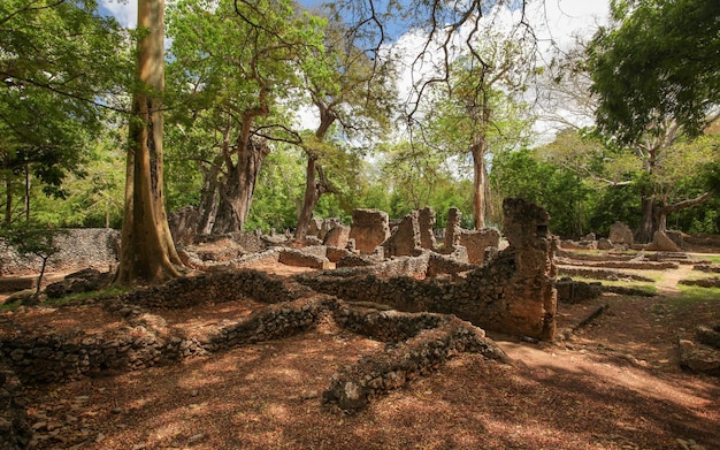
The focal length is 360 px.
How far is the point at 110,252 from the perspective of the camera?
18453 millimetres

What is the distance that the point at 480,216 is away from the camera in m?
23.5

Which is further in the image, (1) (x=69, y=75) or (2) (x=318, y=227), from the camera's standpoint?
(2) (x=318, y=227)

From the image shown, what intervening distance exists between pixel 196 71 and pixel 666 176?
1249 inches

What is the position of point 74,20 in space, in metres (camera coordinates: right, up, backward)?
(-4.87, 3.49, -6.08)

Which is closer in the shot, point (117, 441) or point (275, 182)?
point (117, 441)

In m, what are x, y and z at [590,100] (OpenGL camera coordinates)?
(15.43, 8.31, -23.89)

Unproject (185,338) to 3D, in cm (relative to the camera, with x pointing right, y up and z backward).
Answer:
(-283, -185, -580)

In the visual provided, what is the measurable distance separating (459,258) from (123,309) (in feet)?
45.7

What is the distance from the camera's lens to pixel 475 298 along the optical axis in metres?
8.23

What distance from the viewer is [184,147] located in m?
19.2

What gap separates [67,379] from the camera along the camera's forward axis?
4.91 m

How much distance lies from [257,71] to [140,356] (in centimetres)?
1235

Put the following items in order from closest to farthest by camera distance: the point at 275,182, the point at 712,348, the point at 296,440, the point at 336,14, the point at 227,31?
the point at 296,440 < the point at 336,14 < the point at 712,348 < the point at 227,31 < the point at 275,182

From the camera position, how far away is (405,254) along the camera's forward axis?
57.2 feet

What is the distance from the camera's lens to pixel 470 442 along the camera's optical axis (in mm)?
3570

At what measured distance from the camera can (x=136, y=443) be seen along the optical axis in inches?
140

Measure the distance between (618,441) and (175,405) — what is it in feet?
16.2

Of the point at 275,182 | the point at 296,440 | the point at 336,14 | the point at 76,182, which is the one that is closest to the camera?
the point at 296,440

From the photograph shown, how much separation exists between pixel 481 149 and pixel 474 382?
18.9 meters

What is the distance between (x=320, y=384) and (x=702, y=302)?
1237 centimetres

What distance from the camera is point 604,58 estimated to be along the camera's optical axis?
870 centimetres
